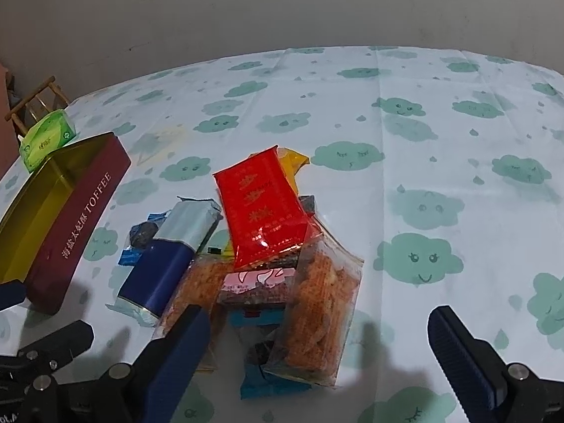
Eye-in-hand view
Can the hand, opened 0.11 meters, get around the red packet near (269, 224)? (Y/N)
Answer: Y
